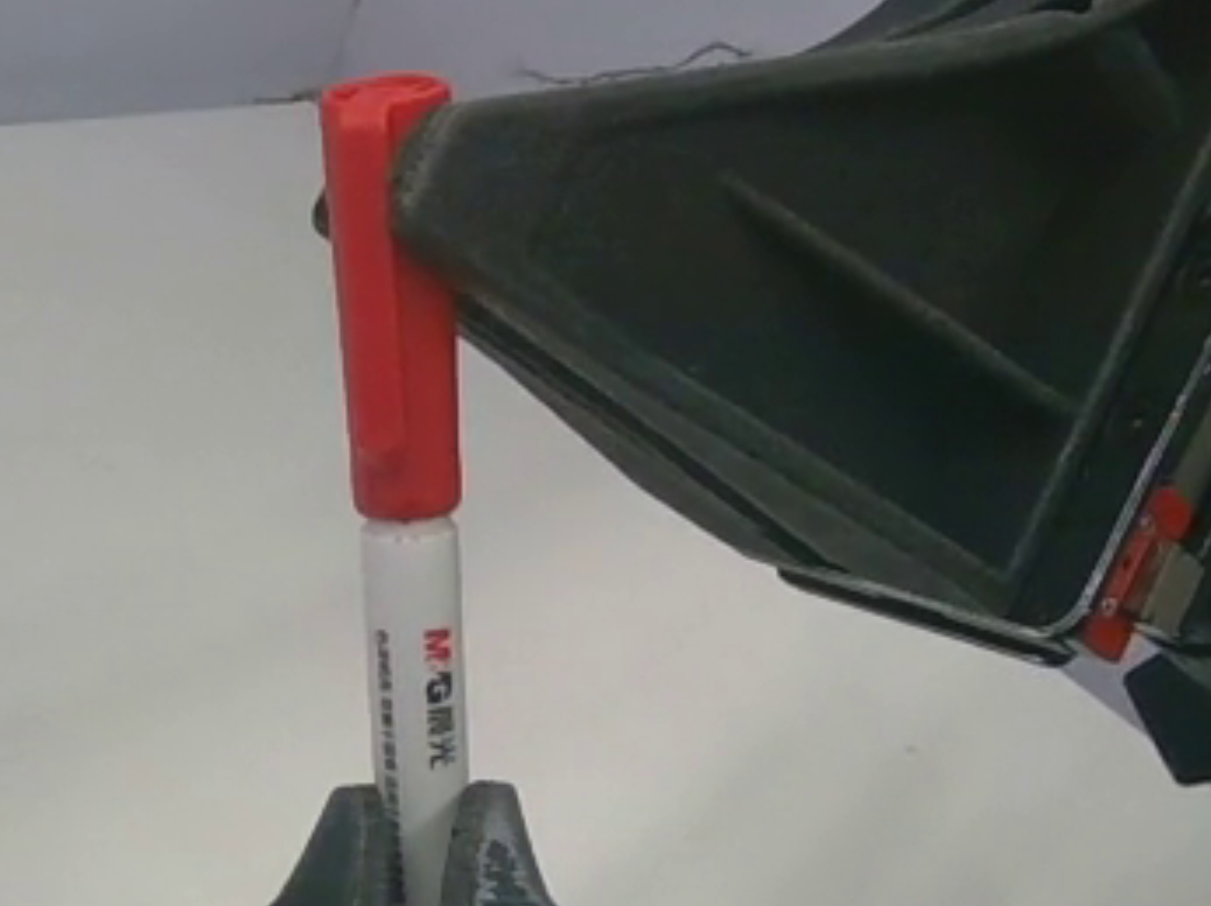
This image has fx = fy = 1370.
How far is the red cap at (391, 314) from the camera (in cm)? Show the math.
True size ≈ 4.0 cm
Endpoints: (385, 78), (397, 519)
Size in the image = √((397 - 385)² + (519 - 78)²) = 441 px
Distance = focal length · true size / size in the image = 1370 · 4.0 / 441 = 12.4 cm
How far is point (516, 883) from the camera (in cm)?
11.3
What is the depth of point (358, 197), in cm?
12.4
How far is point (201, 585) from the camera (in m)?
0.492
